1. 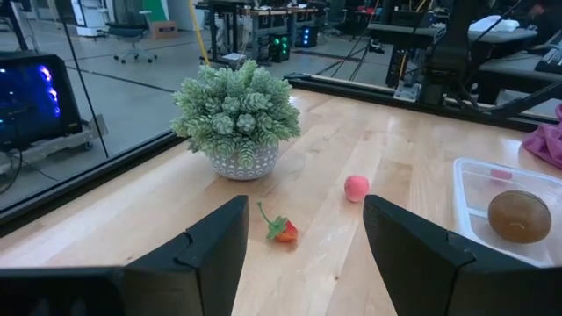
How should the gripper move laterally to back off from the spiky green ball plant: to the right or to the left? right
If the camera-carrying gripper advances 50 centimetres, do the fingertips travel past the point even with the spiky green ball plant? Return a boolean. true
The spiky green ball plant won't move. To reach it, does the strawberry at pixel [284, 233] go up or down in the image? up
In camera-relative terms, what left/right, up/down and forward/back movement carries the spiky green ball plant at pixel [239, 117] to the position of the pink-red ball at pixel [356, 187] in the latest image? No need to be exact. right 13 centimetres, down 8 centimetres, forward 3 centimetres
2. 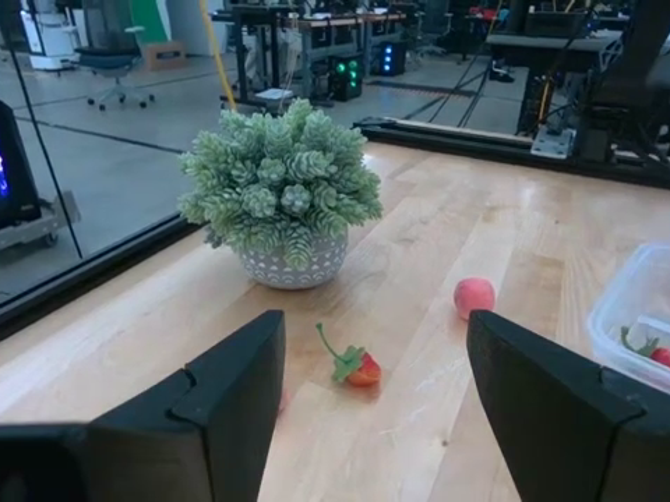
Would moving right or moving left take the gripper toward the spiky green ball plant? left
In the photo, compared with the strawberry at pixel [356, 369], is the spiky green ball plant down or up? up
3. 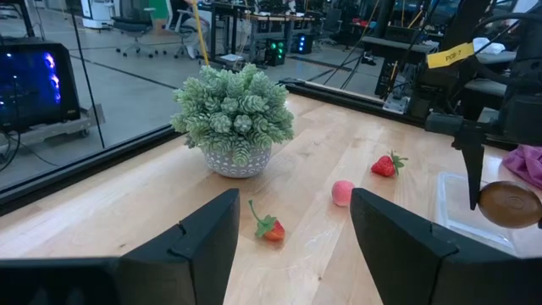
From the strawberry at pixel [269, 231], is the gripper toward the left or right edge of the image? right
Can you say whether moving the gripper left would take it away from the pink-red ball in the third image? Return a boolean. true
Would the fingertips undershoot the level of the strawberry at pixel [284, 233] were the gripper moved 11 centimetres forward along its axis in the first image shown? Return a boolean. true
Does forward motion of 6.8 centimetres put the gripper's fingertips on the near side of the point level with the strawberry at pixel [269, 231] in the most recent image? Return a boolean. true
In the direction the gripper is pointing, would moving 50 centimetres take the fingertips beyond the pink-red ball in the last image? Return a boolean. true
